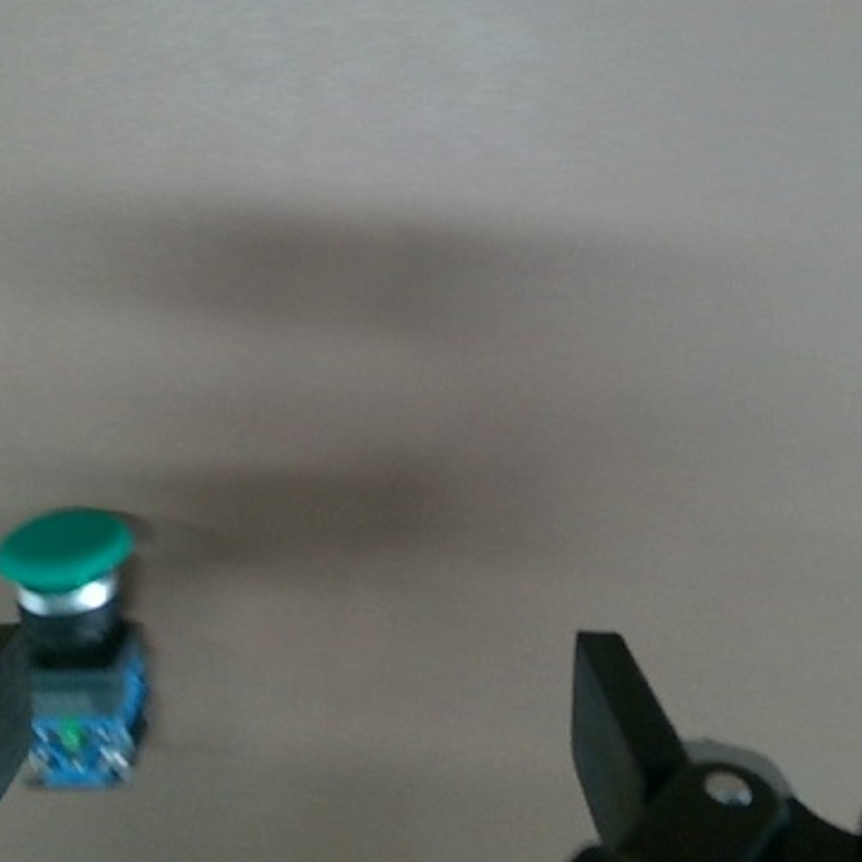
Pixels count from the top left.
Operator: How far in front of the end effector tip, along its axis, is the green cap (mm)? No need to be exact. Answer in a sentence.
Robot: Measured along the approach axis, the fingertips are short of the green cap by 105 mm.
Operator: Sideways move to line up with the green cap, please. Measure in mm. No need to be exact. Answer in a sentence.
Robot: The left/right displacement of the green cap relative to the tool tip is 78 mm to the left.
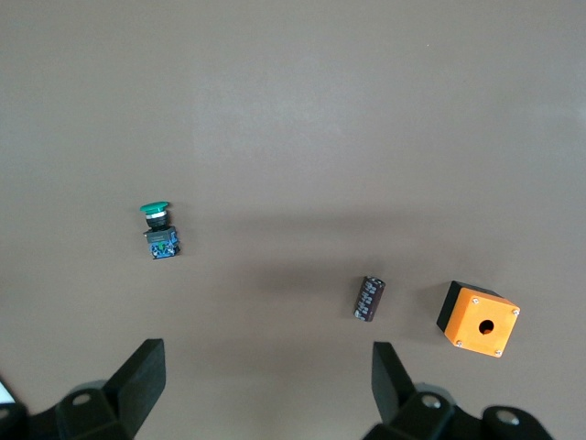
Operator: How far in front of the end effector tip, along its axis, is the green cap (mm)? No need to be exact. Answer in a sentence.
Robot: Measured along the approach axis, the fingertips are short of the green cap by 334 mm.
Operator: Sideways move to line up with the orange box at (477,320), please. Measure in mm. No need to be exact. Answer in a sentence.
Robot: The left/right displacement of the orange box relative to the tool tip is 266 mm to the right.
